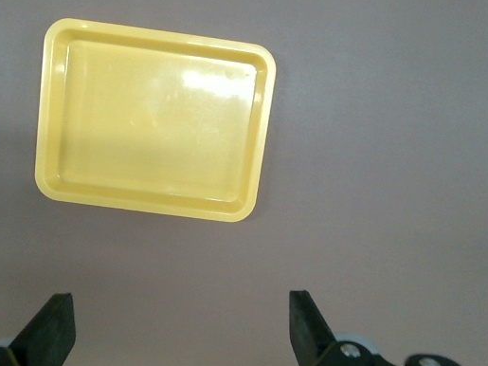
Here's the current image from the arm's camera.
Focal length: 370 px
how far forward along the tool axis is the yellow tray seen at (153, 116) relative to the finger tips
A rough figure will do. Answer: 408 mm.
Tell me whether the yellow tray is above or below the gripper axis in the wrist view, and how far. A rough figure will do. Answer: 87 mm up.
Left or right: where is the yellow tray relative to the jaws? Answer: Left.
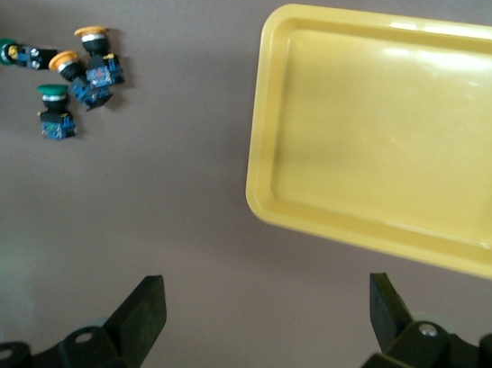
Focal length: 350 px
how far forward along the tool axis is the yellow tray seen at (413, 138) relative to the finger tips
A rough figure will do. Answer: 242 mm.
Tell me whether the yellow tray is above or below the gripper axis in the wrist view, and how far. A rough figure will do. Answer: 50 mm up.
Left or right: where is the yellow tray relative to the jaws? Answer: Right.
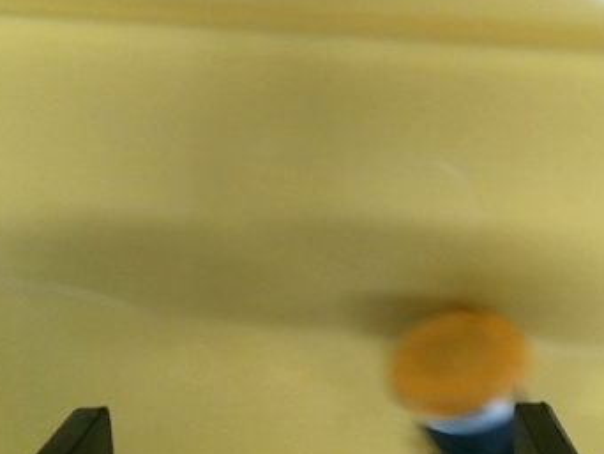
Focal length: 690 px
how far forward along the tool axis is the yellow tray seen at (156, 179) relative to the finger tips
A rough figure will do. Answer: 43 mm.
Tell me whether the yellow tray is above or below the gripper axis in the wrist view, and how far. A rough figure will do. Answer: 52 mm up.
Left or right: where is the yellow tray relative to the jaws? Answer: Left.
